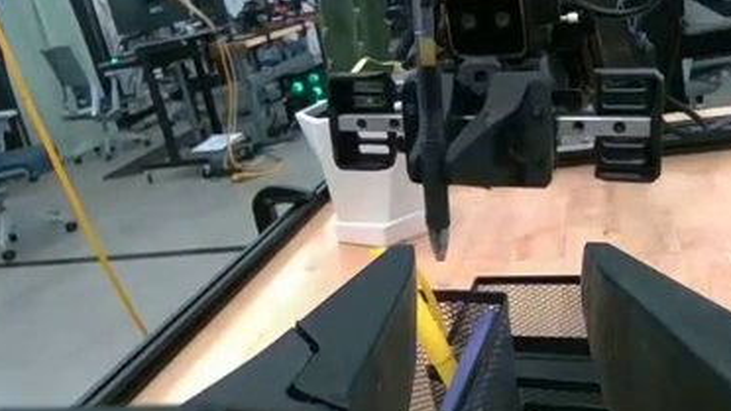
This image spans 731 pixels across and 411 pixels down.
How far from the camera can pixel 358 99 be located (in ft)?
1.21

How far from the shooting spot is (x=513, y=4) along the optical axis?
32.0cm

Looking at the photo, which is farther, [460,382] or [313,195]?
[313,195]

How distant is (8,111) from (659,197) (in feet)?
12.95

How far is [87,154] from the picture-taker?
17.717 ft

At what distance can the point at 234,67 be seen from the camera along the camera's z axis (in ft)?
15.41

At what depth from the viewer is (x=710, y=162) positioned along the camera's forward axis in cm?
64.2

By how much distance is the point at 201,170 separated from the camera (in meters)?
4.52

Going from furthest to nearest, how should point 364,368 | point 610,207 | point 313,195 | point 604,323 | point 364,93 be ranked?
point 313,195 → point 610,207 → point 364,93 → point 604,323 → point 364,368

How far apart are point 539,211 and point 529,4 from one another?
0.35 meters

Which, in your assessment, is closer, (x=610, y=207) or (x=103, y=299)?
(x=610, y=207)

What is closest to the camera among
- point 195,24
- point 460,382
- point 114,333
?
point 460,382

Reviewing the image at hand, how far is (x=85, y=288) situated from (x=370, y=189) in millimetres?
2704

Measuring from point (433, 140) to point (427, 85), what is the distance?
2.4 centimetres

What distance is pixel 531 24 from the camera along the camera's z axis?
0.32 metres

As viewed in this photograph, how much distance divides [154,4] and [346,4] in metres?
4.27

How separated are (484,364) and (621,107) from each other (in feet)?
0.47

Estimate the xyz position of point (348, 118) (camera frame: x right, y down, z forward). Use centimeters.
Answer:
(-0.9, -5.1, 37.5)

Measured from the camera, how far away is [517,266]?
0.54 m

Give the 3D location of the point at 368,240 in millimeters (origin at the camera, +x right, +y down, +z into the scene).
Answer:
(5, 35, 650)

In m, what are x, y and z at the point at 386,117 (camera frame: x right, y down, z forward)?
(0.013, -0.052, 0.367)

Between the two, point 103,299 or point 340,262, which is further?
point 103,299

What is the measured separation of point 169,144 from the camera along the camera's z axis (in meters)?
4.53
